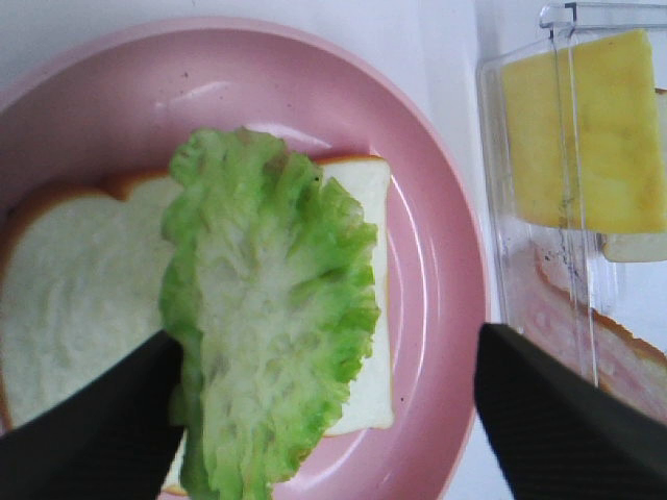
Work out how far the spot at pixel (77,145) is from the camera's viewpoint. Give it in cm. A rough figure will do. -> 15cm
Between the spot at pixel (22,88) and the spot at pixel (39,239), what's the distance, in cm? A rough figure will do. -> 4cm
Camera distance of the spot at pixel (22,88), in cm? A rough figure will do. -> 12cm
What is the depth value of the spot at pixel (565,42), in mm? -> 222mm
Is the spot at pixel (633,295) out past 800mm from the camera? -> No
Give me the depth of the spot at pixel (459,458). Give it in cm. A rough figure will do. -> 22cm
